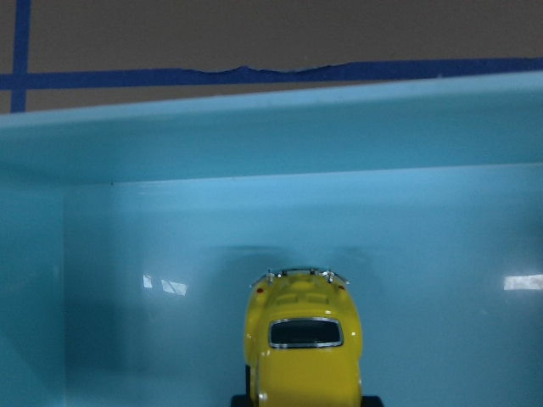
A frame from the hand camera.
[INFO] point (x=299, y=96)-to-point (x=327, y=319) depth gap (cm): 3.0
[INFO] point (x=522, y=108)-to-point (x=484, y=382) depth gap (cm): 7.4
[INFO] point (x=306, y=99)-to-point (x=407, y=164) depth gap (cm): 8.0
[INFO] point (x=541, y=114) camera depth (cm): 12.3
